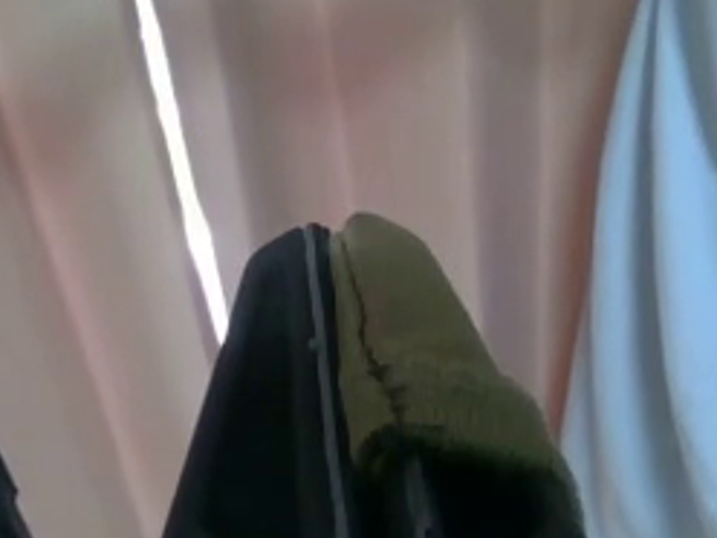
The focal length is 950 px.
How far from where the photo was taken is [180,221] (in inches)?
25.56

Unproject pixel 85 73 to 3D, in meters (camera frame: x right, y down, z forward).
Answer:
(-0.170, -0.121, 0.574)

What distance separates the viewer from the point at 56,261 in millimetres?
654

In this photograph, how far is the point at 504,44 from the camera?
611 mm

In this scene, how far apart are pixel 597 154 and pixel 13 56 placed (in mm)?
395

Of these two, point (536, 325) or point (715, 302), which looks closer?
point (715, 302)

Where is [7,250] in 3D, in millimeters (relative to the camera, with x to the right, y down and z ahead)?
(-245, -13, 636)

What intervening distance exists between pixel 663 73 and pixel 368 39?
0.173 metres

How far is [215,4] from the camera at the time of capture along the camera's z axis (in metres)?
0.559

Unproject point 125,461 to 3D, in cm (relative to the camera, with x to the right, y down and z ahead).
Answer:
(-20.2, 16.6, 79.6)

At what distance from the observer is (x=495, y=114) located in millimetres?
642

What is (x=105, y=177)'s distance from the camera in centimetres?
62.2

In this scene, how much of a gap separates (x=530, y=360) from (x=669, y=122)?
28.5 centimetres

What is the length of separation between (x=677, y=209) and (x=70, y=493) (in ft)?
1.782

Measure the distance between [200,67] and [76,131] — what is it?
3.64 inches

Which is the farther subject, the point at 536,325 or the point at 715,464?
the point at 536,325

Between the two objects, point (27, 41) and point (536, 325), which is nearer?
point (27, 41)

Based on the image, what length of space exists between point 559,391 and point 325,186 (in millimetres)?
310

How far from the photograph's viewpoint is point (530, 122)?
65.2 centimetres

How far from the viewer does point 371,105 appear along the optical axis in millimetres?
624

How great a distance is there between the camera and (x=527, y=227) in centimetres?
70.9
